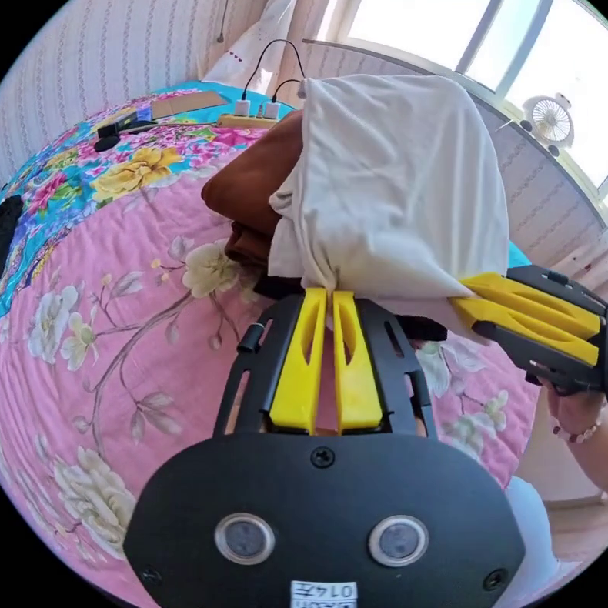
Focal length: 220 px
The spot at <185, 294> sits 26.1 cm from the camera.
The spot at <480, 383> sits 25.7 cm from the camera.
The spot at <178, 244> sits 29.1 cm from the camera.
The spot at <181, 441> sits 19.0 cm from the camera.
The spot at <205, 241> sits 30.1 cm from the camera.
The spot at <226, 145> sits 46.5 cm from the camera.
